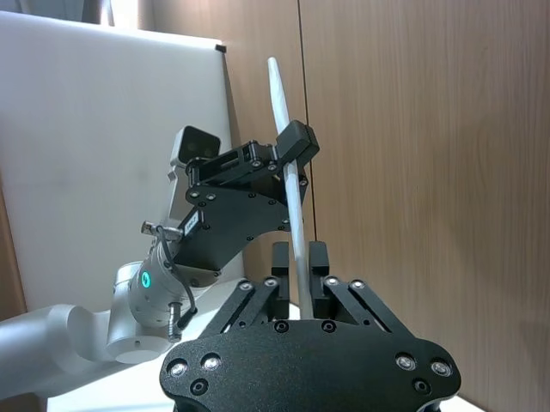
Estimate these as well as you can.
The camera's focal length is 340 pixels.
does pixel [101, 364] sit further than 200 millimeters away from the lens
Yes.

Let me know the depth of pixel [473, 27].
377 millimeters.

Distance of pixel [31, 384] from the lens?
316 millimeters.

Using depth, how far is pixel [473, 27] from pixel [325, 211]?
370 millimeters.

In this picture, how far from the camera is pixel [316, 55]?
596 millimeters.

Is pixel [502, 319] farther from the camera than pixel [325, 211], or is it the other way around?
Pixel [325, 211].

